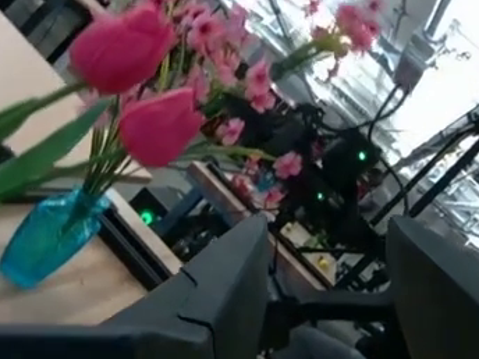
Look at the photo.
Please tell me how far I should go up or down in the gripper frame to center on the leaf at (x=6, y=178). 25 millimetres down
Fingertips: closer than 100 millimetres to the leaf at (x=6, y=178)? no
